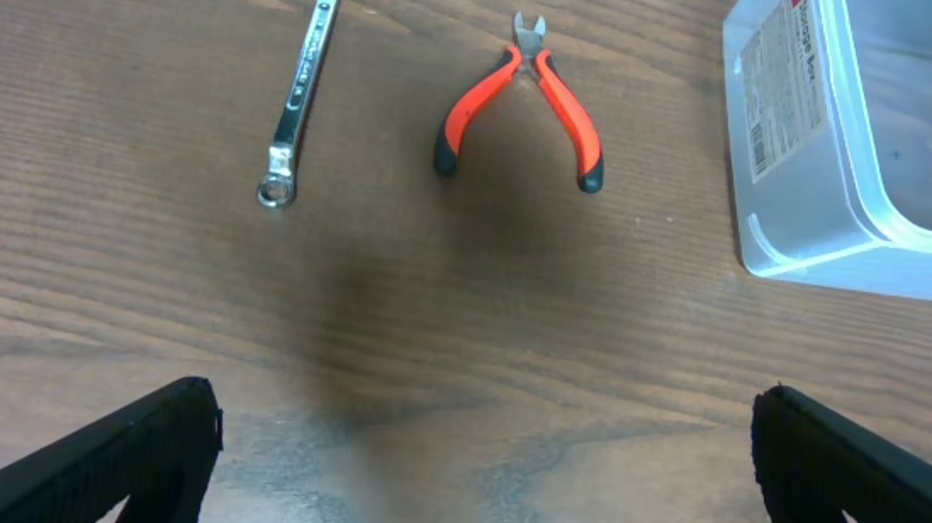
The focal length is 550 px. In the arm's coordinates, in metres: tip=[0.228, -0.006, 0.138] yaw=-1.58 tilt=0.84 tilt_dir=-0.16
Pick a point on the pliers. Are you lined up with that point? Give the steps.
Pliers: pixel (527, 48)
Spot straight below the gripper: (427, 423)
Error right in the picture: about 0.045 m
Error up in the picture: about 0.194 m
Picture right, in the arm's axes = (cos(yaw), sin(yaw)) = (cos(-1.58), sin(-1.58)) = (-0.009, -1.000)
Picture up, in the arm's axes = (-sin(yaw), cos(yaw)) = (1.000, -0.009)
Move = error right * picture right + error up * picture up = 0.045 * (-0.009, -1.000) + 0.194 * (1.000, -0.009) = (0.194, -0.047) m
Goal = tip + move = (0.228, -0.006) + (0.194, -0.047) = (0.422, -0.053) m
Length of the move = sqrt(0.194^2 + (-0.047)^2) = 0.200 m
Lined up (within 0.02 m)? 0.200 >= 0.02, so no
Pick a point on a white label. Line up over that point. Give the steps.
White label: pixel (780, 61)
Spot straight below the gripper: (427, 423)
Error right in the picture: about 0.139 m
Error up in the picture: about 0.145 m
Picture right, in the arm's axes = (cos(yaw), sin(yaw)) = (cos(-1.58), sin(-1.58)) = (-0.009, -1.000)
Picture up, in the arm's axes = (-sin(yaw), cos(yaw)) = (1.000, -0.009)
Move = error right * picture right + error up * picture up = 0.139 * (-0.009, -1.000) + 0.145 * (1.000, -0.009) = (0.144, -0.140) m
Goal = tip + move = (0.228, -0.006) + (0.144, -0.140) = (0.372, -0.146) m
Length of the move = sqrt(0.144^2 + (-0.140)^2) = 0.201 m
Already lined up (within 0.02 m)? 0.201 >= 0.02, so no
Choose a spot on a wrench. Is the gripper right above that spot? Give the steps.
Wrench: pixel (282, 158)
Spot straight below the gripper: (427, 423)
Error right in the picture: about -0.073 m
Error up in the picture: about 0.115 m
Picture right, in the arm's axes = (cos(yaw), sin(yaw)) = (cos(-1.58), sin(-1.58)) = (-0.009, -1.000)
Picture up, in the arm's axes = (-sin(yaw), cos(yaw)) = (1.000, -0.009)
Move = error right * picture right + error up * picture up = -0.073 * (-0.009, -1.000) + 0.115 * (1.000, -0.009) = (0.116, 0.072) m
Goal = tip + move = (0.228, -0.006) + (0.116, 0.072) = (0.344, 0.066) m
Length of the move = sqrt(0.116^2 + 0.072^2) = 0.137 m
Lined up (within 0.02 m)? 0.137 >= 0.02, so no
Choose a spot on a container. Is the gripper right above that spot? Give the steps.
Container: pixel (878, 19)
Spot straight below the gripper: (427, 423)
Error right in the picture: about 0.261 m
Error up in the picture: about 0.231 m
Picture right, in the arm's axes = (cos(yaw), sin(yaw)) = (cos(-1.58), sin(-1.58)) = (-0.009, -1.000)
Picture up, in the arm's axes = (-sin(yaw), cos(yaw)) = (1.000, -0.009)
Move = error right * picture right + error up * picture up = 0.261 * (-0.009, -1.000) + 0.231 * (1.000, -0.009) = (0.229, -0.263) m
Goal = tip + move = (0.228, -0.006) + (0.229, -0.263) = (0.457, -0.269) m
Length of the move = sqrt(0.229^2 + (-0.263)^2) = 0.349 m
Lined up (within 0.02 m)? 0.349 >= 0.02, so no
